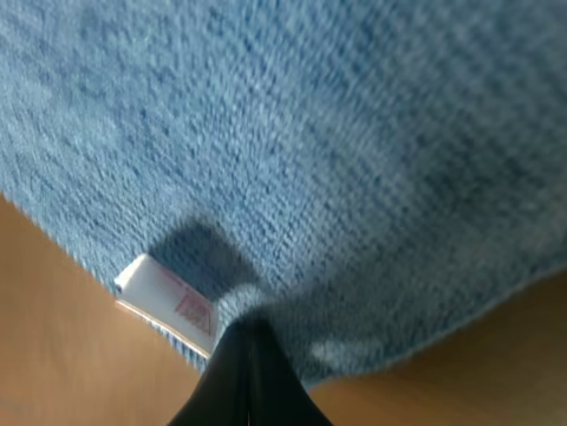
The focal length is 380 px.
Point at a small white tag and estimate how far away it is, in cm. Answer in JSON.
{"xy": [158, 296], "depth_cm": 9.3}
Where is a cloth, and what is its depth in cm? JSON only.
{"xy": [350, 154], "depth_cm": 7.1}
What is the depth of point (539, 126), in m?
0.06
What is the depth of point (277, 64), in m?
0.07
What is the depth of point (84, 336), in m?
0.12
